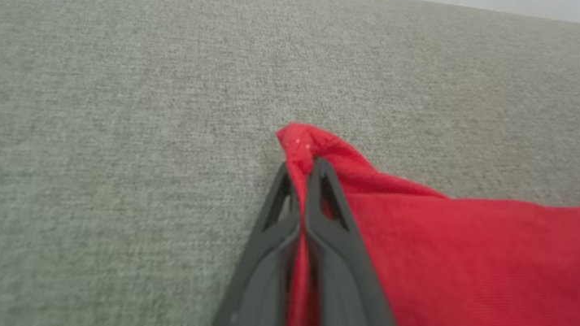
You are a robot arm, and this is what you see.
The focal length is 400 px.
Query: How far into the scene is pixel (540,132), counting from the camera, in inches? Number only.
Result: 6.0
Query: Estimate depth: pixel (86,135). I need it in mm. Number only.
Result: 111
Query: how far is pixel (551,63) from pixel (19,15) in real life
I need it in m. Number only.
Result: 0.253
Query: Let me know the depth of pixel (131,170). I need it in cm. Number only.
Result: 10.6
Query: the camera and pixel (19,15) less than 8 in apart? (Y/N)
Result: Y
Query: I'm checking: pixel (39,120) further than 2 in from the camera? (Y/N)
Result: Y
